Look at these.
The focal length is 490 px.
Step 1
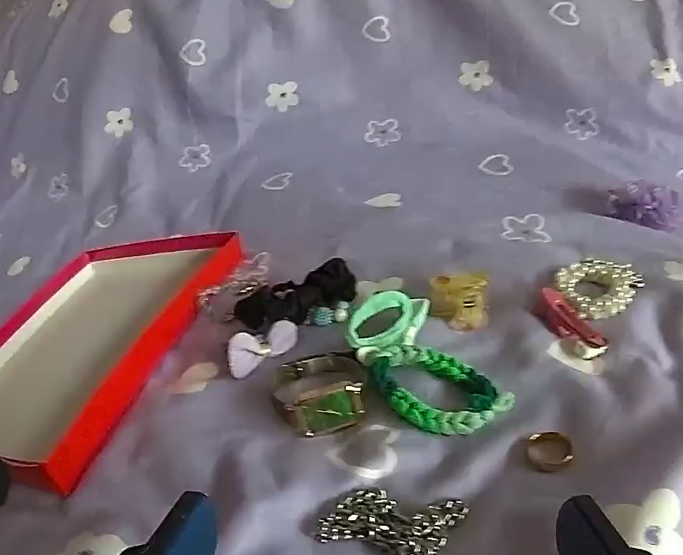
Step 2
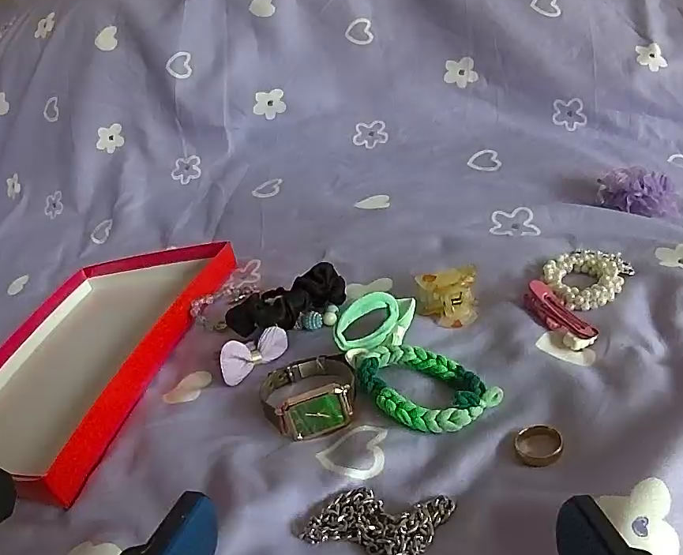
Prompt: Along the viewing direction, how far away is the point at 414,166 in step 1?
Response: about 53.2 cm

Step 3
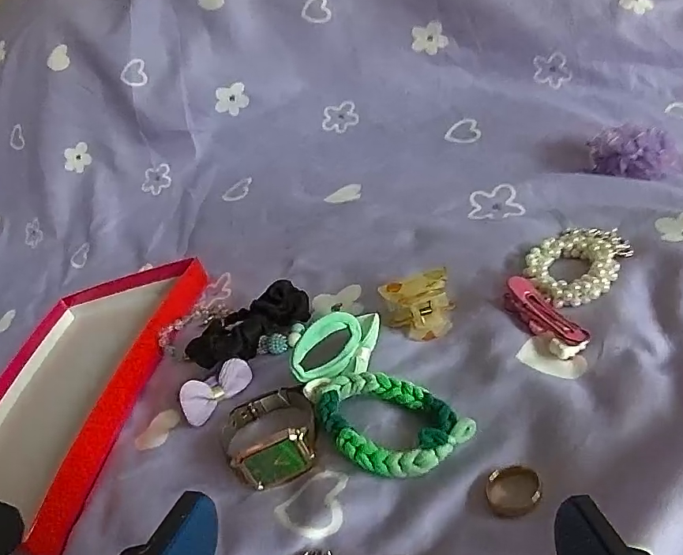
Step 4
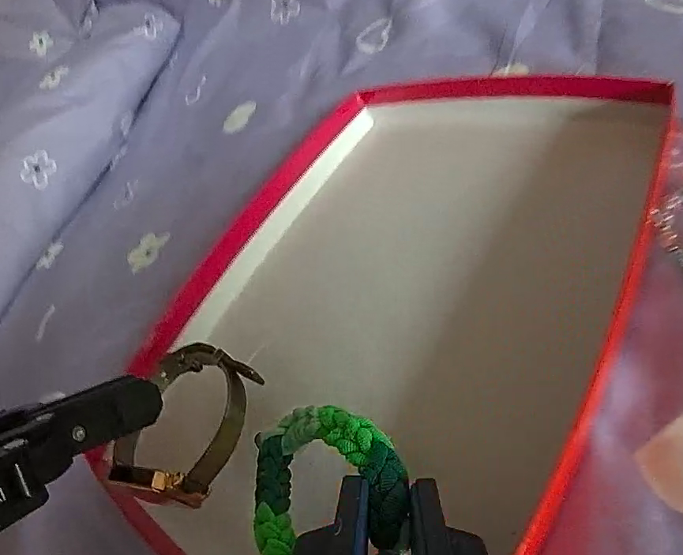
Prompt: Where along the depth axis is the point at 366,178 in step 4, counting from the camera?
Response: about 29.1 cm

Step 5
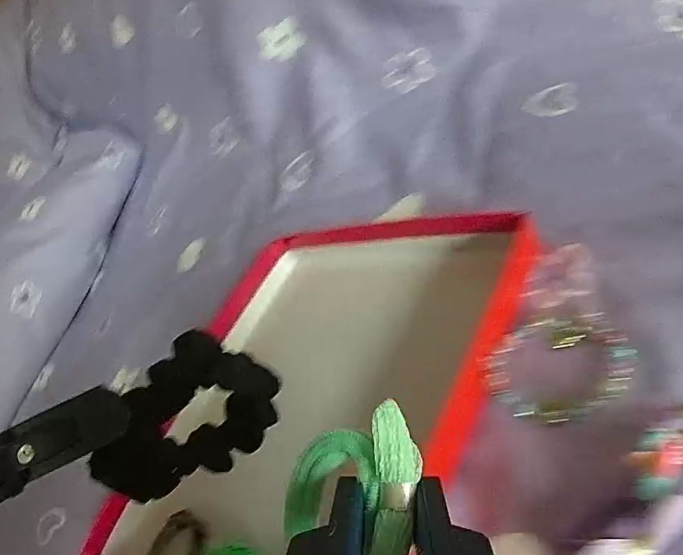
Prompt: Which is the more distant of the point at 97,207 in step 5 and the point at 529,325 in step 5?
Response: the point at 97,207 in step 5

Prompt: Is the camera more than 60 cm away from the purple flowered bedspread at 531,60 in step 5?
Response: no

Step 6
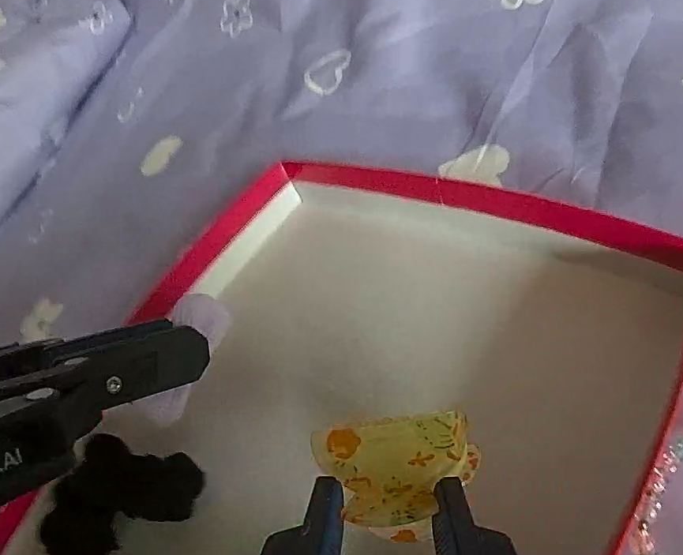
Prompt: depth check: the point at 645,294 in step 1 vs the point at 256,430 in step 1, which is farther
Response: the point at 645,294 in step 1

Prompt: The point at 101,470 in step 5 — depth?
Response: about 15.2 cm

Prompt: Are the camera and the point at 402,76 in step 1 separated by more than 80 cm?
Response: no

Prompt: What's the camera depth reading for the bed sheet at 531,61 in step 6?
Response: about 25.0 cm

